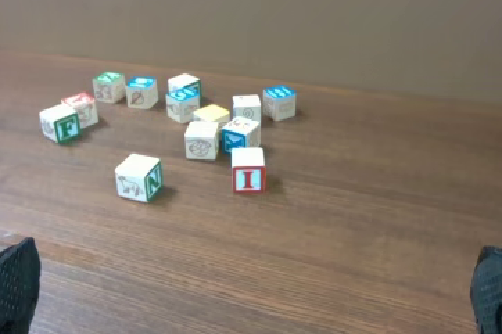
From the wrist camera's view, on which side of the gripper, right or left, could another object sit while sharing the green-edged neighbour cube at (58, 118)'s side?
left
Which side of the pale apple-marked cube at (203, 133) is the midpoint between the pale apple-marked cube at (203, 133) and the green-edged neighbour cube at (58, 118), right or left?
left
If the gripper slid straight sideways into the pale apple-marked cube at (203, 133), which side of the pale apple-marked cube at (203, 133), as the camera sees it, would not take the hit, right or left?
left
